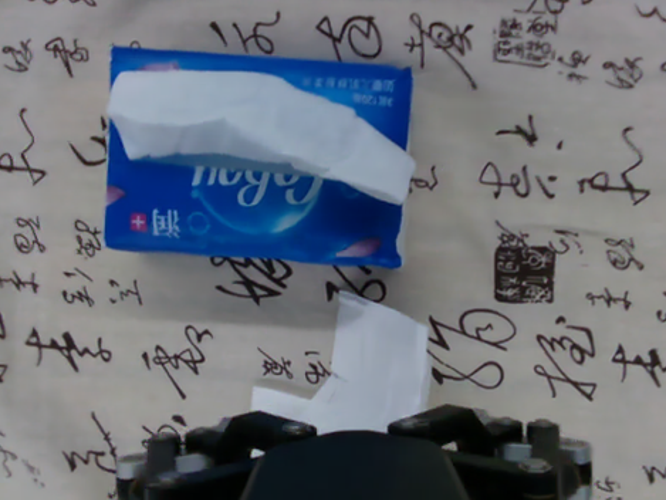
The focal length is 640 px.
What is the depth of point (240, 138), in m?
0.278
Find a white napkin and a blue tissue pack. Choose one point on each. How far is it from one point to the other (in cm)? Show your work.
White napkin: pixel (198, 114), depth ≈ 27.9 cm
Blue tissue pack: pixel (210, 210), depth ≈ 29.0 cm
Difference across the image ≈ 4.1 cm
Depth difference = 29.0 − 27.9 = 1.1 cm
Total distance = √(difference across the image² + depth difference²) = √(4.1² + 1.1²) = 4.2 cm
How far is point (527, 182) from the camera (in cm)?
33.0
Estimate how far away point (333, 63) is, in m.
0.292
